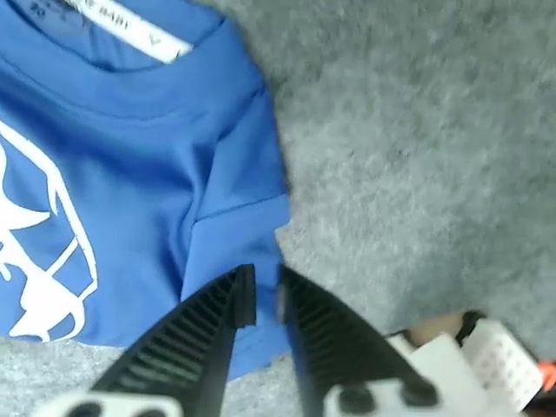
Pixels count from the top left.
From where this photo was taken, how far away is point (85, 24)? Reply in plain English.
Roughly 157 mm.
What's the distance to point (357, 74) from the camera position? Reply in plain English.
Roughly 171 mm.
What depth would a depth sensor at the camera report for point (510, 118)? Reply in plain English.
Roughly 183 mm.
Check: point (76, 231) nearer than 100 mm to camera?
nope
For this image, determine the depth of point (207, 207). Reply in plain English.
Roughly 164 mm from the viewpoint.
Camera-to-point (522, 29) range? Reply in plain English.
166 mm.
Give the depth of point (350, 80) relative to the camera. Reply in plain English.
The depth is 172 mm.
